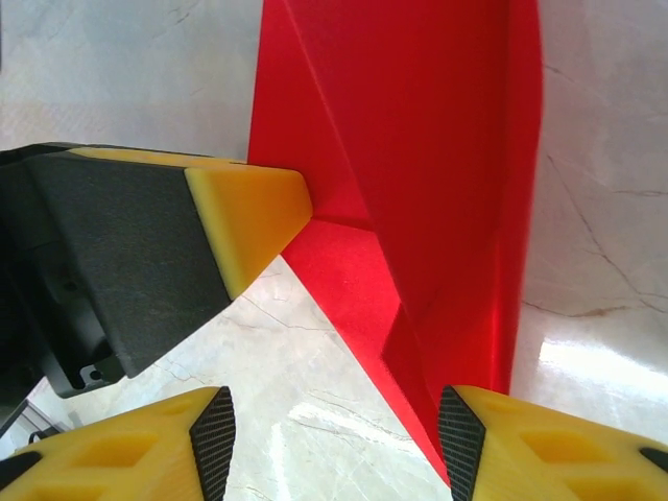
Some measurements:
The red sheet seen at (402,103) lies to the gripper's right.
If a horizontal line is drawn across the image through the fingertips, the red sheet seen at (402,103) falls above it.
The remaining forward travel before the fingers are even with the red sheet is 3.0 centimetres.
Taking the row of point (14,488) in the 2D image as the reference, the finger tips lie above it.
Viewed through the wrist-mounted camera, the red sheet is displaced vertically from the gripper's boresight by 6.2 centimetres up.
